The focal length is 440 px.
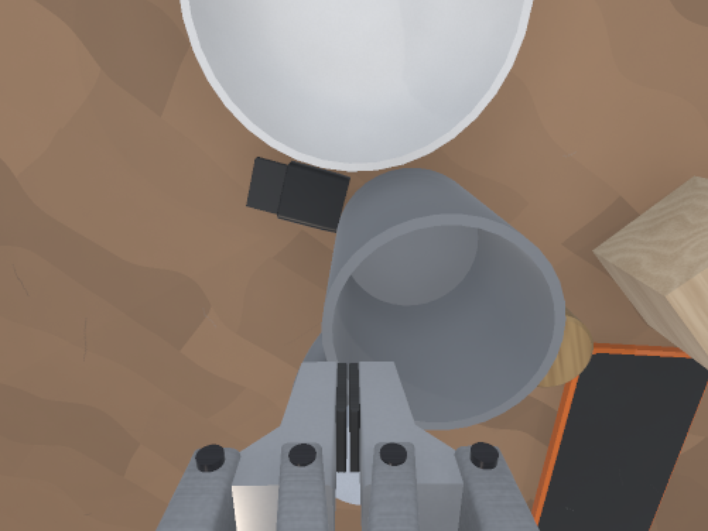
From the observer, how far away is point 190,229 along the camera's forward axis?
204 millimetres

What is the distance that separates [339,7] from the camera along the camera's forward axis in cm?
16.9

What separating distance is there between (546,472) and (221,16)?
10.73 inches

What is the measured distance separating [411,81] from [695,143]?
12.7cm

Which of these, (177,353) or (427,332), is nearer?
(427,332)

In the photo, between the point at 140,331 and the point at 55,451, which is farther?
the point at 55,451

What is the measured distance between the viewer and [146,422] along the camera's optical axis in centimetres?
24.3

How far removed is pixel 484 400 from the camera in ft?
0.451

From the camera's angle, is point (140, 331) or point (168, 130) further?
point (140, 331)

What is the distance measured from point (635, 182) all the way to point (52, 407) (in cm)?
31.5

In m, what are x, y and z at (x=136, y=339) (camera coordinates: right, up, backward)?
(-0.111, -0.038, -0.225)

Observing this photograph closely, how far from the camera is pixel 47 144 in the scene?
192 millimetres

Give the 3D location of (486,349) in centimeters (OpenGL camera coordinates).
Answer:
(4.8, -3.0, -15.6)

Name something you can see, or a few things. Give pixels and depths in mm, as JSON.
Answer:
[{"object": "bowl", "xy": [356, 68], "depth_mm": 176}, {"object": "phone", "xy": [618, 439], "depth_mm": 234}, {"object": "mug", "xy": [440, 300], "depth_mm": 209}, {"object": "plug", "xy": [298, 192], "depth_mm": 187}, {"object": "cube", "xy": [673, 267], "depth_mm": 164}]

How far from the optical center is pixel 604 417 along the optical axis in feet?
0.751

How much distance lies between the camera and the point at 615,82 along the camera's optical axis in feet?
0.593

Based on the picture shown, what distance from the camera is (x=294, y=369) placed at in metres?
0.230

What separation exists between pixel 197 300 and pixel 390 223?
0.136 metres
